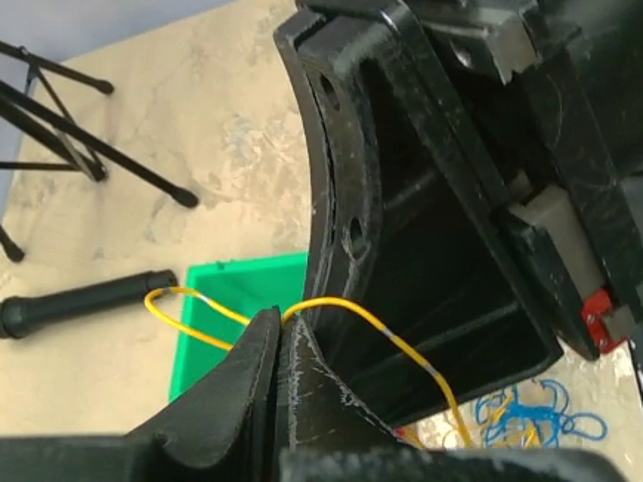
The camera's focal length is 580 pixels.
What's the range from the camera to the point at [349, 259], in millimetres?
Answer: 134 millimetres
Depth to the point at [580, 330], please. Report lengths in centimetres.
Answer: 13.4 centimetres
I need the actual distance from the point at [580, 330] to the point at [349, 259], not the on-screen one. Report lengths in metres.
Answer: 0.056 metres
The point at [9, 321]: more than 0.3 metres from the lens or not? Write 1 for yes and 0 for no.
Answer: 1
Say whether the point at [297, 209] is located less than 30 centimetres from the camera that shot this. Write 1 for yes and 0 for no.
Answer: 0
